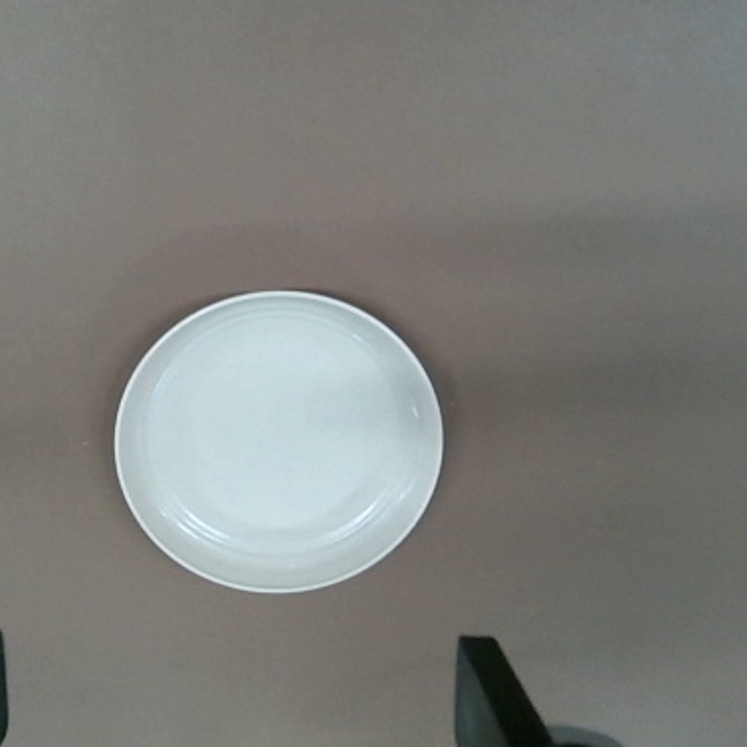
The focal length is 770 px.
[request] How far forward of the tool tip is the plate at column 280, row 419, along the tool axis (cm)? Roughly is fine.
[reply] To be level with the plate at column 280, row 419, the gripper must still advance 31 centimeters.
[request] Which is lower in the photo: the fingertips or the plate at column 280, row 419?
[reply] In the photo, the fingertips appear lower than the plate at column 280, row 419.
